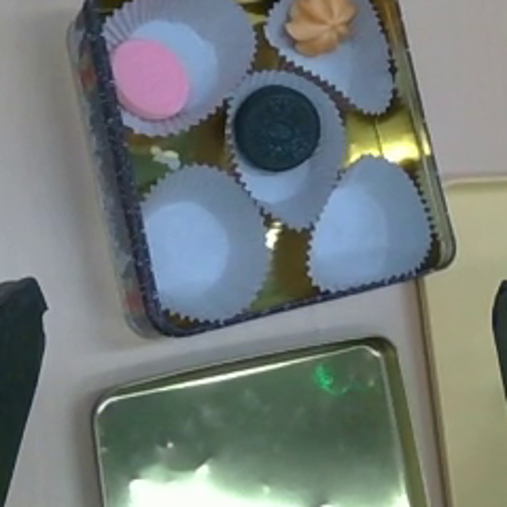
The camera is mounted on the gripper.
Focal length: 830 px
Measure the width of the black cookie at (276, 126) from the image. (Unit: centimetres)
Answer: Approximately 4.9 centimetres.
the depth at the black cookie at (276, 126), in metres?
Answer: Roughly 0.436 metres from the viewpoint.
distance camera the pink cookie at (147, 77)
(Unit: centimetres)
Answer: I'd say 41.4 centimetres.
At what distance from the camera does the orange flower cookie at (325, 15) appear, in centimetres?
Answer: Approximately 45.8 centimetres.
